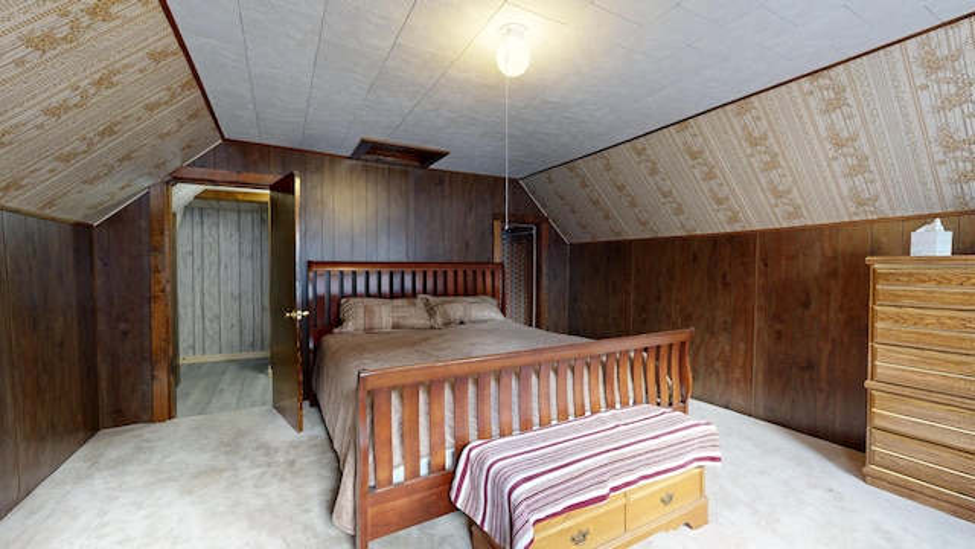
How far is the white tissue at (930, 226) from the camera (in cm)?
226.8
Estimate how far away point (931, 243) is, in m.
2.27
